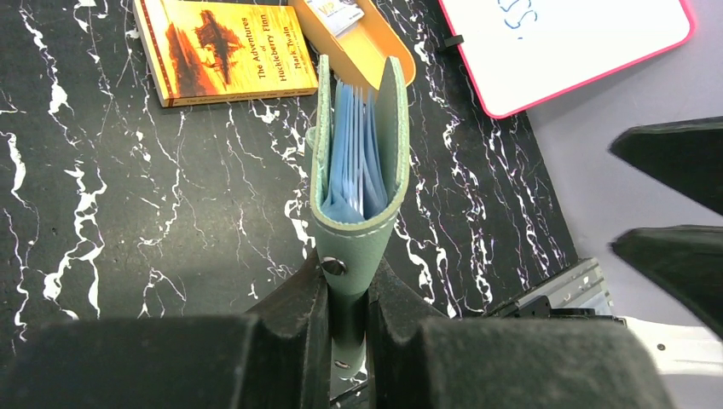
> Of the two, the point at <484, 100> and the point at <88, 106>, which is closest to the camera? Reply in plain English.
That's the point at <88, 106>.
> Of the two, the point at <97, 52> and the point at <347, 160>, which is closest to the camera? Reply in plain English.
That's the point at <347, 160>.
> Of the two, the point at <267, 182> and the point at <43, 236>, which is closest to the camera? Reply in plain English.
That's the point at <43, 236>.
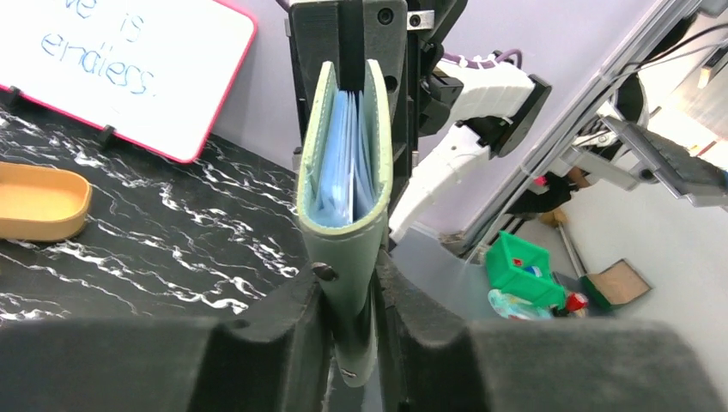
> Of the two, the point at <215, 248> and the point at <687, 140>, which is closest to the camera? Reply in plain English.
That's the point at <215, 248>.
> Of the two, the point at <691, 322> and the point at <176, 61>, which is closest to the camera? Reply in plain English.
That's the point at <176, 61>.
> Of the two, the point at <30, 205> and the point at <306, 87>, which is closest to the camera? Reply in plain English.
That's the point at <306, 87>.
